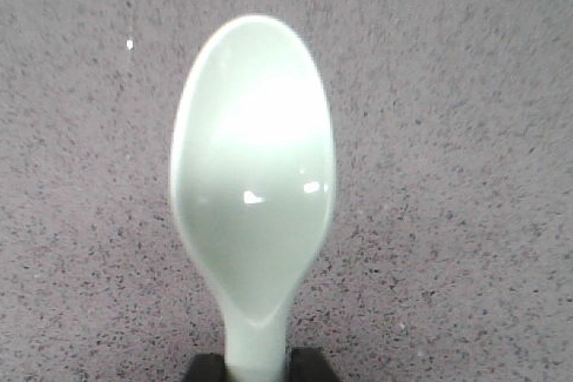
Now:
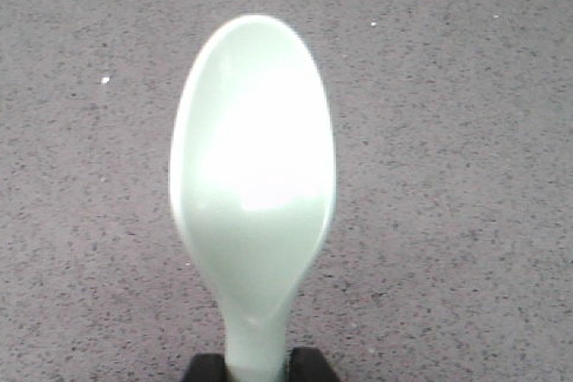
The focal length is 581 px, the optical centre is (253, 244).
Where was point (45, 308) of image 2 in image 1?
[67, 297]
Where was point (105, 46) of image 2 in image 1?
[128, 5]
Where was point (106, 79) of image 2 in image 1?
[130, 43]
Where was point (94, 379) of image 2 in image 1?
[120, 375]
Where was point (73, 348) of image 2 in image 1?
[98, 342]
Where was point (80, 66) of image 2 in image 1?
[101, 27]
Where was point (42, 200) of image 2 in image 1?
[63, 178]
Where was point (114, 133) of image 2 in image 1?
[140, 105]
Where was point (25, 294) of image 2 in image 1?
[45, 281]
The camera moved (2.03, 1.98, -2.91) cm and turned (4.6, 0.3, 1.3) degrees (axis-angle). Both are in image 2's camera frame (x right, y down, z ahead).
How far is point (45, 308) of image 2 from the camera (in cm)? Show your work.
Match in image 1: (67, 297)
Lens distortion: small
Without the rotation = (67, 297) rotated by (-4.6, -0.3, -1.3) degrees = (63, 349)
Disparity in y = 349 − 308 = 41 px
Pixels from centre = 349 − 244 = 105 px
Depth = (focal length × move down − pixels from centre × move ahead) / disparity = (581 × 1.98 − 105 × (-2.91)) / 41 = (1150.38 − (-305.55)) / 41 = 1455.93 / 41 = 35.5 cm
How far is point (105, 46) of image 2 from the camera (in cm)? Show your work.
Match in image 1: (128, 5)
Lens distortion: small
Without the rotation = (128, 5) rotated by (-4.6, -0.3, -1.3) degrees = (124, 60)
Disparity in x = 124 − 105 = 19 px
Pixels from centre = 124 − 253 = -129 px
Depth = (focal length × move right − pixels from centre × move ahead) / disparity = (581 × 2.03 − (-129) × (-2.91)) / 19 = (1179.43 − 375.39) / 19 = 804.04 / 19 = 42.3 cm
